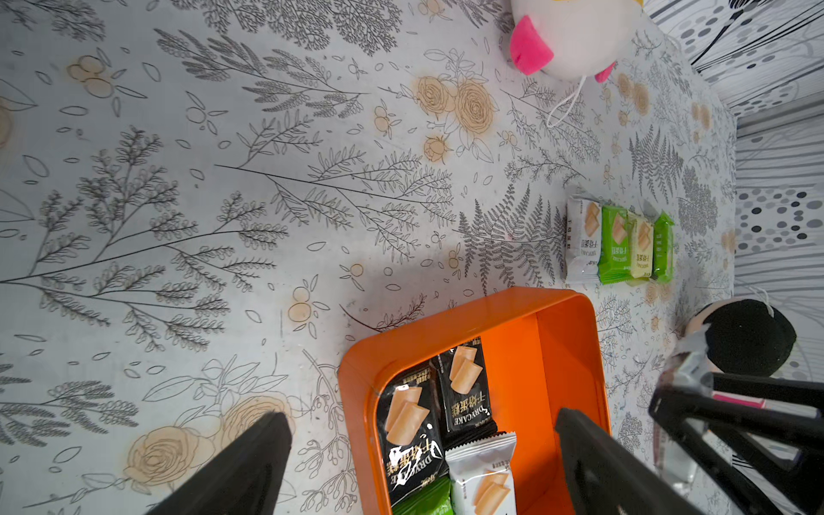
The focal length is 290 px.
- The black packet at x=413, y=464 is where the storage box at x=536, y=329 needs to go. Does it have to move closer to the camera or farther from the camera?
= closer
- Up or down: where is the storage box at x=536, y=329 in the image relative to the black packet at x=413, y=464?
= up
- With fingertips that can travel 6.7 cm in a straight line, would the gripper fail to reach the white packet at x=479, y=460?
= yes
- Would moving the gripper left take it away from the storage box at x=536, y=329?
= yes
